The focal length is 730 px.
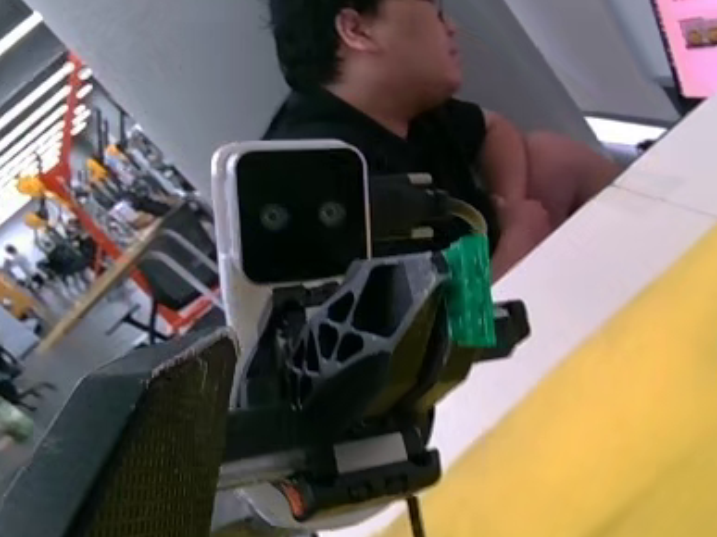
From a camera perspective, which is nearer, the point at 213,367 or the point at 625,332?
the point at 213,367

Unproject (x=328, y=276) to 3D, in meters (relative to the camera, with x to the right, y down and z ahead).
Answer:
(-0.009, 0.003, 0.223)

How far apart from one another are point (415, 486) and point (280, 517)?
0.039 metres

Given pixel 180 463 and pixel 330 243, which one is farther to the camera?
pixel 330 243

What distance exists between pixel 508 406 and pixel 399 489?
0.359 metres

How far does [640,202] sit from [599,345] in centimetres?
19.4

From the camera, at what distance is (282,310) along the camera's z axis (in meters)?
0.210

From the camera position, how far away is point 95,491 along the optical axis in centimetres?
6.4

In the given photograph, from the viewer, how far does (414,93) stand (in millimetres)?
937

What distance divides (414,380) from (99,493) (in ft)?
0.315

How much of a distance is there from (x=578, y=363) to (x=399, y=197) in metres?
0.306

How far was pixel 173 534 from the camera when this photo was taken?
0.079 meters

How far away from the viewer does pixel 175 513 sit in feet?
0.261

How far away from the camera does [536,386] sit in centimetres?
51.6

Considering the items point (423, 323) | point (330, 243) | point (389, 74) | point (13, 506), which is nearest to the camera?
point (13, 506)

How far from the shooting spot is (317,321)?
0.599 ft

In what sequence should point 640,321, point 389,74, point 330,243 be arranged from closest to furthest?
point 330,243 < point 640,321 < point 389,74

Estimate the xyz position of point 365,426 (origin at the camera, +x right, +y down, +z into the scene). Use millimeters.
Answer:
(2, 39, 179)

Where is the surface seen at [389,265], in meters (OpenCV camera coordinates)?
(0.007, 0.000, 0.151)

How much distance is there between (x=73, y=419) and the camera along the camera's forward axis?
71mm

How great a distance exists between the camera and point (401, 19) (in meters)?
0.918

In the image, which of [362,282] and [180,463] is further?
[362,282]

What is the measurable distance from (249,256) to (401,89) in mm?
756
